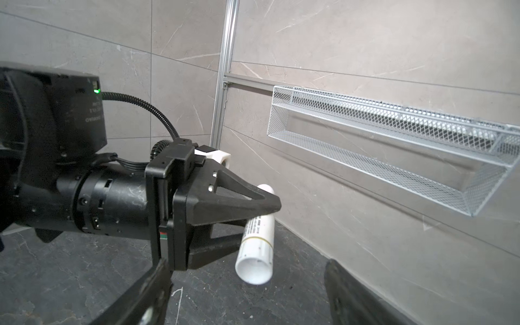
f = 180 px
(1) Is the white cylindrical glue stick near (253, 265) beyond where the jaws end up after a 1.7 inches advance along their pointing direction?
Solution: no
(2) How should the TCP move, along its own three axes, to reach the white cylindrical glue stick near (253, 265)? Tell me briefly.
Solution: Shift 0.2 inches right, 0.9 inches down and 0.7 inches forward.
